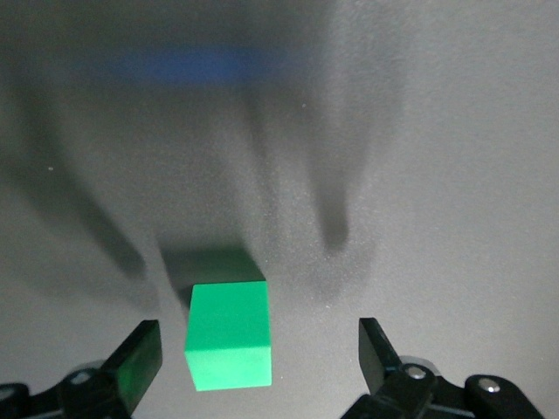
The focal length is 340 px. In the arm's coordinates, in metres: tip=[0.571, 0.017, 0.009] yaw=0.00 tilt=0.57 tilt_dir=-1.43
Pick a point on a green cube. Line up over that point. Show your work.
Green cube: at (228, 348)
Going straight down, the gripper lands at: (260, 341)
Offset right in the picture ≈ -0.012 m
Offset up in the picture ≈ 0.025 m (measured parallel to the ground, though from here the point appears below the landing spot)
Picture right, in the arm's axes = (cos(yaw), sin(yaw)) = (cos(0.00), sin(0.00)) = (1.000, 0.000)
Picture up, in the arm's axes = (-sin(yaw), cos(yaw)) = (0.000, 1.000)
Move = offset right × picture right + offset up × picture up = -0.012 × (1.000, 0.000) + 0.025 × (0.000, 1.000) = (-0.012, 0.025) m
New position = tip + move = (0.571, 0.017) + (-0.012, 0.025) = (0.559, 0.042) m
Length of the move = √((-0.012)² + 0.025²) = 0.028 m
Lined up already (within 0.02 m)? 0.028 ≥ 0.02, so no
